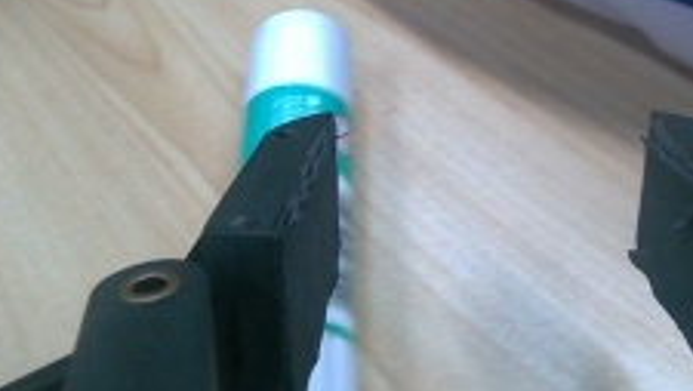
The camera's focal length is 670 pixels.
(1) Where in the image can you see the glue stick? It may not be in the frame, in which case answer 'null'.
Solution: (297,63)
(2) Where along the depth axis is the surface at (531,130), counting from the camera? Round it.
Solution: ~0.16 m
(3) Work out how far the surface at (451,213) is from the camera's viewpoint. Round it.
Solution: ~0.15 m
